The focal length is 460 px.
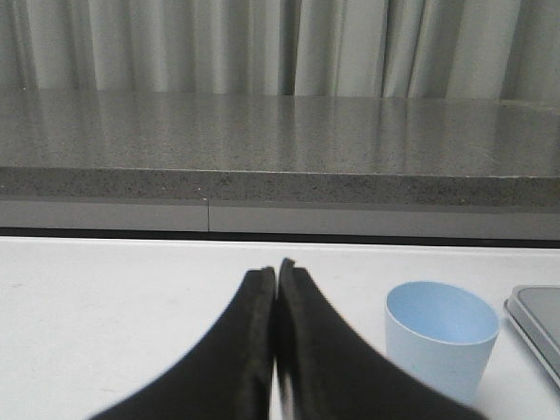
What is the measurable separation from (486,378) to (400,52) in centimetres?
90.2

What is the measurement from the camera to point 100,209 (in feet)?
1.967

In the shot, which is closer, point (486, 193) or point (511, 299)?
point (511, 299)

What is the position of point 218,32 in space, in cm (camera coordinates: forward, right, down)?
(111.4, -14.9, -43.2)

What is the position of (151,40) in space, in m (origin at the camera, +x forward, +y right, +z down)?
(1.132, -0.317, -0.420)

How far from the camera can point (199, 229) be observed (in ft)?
2.004

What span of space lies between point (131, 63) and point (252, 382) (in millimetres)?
1240

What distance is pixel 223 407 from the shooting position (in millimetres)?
63

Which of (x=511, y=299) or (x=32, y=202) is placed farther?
(x=32, y=202)

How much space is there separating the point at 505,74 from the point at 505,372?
0.964 metres

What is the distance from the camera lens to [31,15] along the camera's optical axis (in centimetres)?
110.3

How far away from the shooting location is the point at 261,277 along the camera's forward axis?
0.392ft

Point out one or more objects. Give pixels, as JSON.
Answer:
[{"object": "cup", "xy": [440, 340]}]

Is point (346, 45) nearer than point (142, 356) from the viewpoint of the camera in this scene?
No

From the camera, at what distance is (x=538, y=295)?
1.421 feet

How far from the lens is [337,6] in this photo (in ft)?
3.657

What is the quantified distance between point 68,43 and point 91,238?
0.762m

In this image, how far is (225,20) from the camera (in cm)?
110.4
